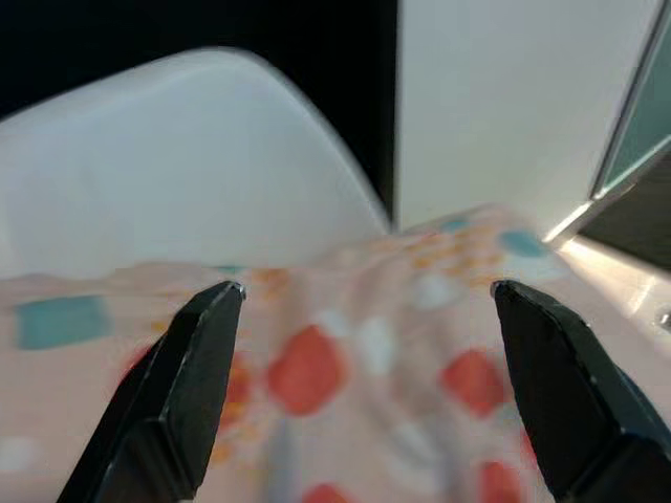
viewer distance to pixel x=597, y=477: 70 mm
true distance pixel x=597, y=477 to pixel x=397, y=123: 568 mm
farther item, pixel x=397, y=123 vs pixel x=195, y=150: Pixel x=397, y=123
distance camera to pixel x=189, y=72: 336 mm
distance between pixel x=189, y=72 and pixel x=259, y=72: 69 mm
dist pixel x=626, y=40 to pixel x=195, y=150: 978 mm
